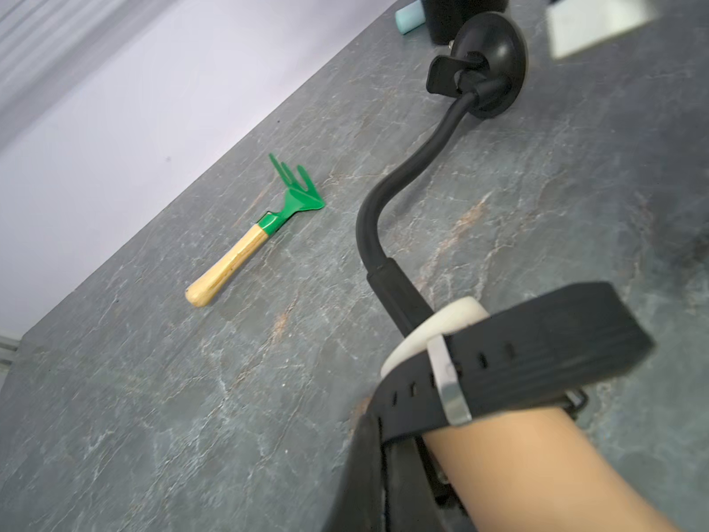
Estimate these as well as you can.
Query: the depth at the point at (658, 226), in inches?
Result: Roughly 5.8 in
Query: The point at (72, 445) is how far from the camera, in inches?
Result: Roughly 12.0 in
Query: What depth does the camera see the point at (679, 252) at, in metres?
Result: Roughly 0.137 m
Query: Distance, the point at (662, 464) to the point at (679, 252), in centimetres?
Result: Roughly 9.3 cm
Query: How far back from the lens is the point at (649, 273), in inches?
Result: Roughly 5.5 in
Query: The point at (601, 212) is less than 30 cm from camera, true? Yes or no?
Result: Yes
